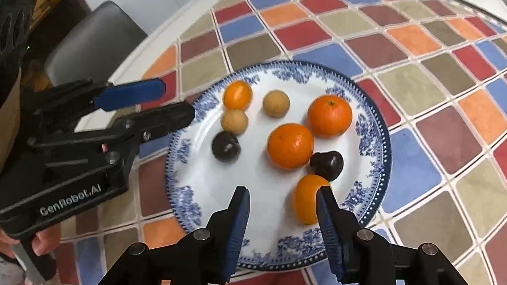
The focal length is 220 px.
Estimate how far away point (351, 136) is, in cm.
20.1
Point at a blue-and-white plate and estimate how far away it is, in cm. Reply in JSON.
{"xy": [201, 184], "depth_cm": 20.0}
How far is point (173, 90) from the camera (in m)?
0.287
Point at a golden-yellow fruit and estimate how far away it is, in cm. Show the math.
Location: (234, 120)
Endpoints: (222, 115), (247, 126)
Span in the image = √((247 − 222)² + (126 − 115)²) = 27 px
Physical span ≈ 2.7 cm
Depth = focal length × physical span / span in the image = 220 × 2.7 / 27 = 22.0 cm
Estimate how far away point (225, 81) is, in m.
0.256
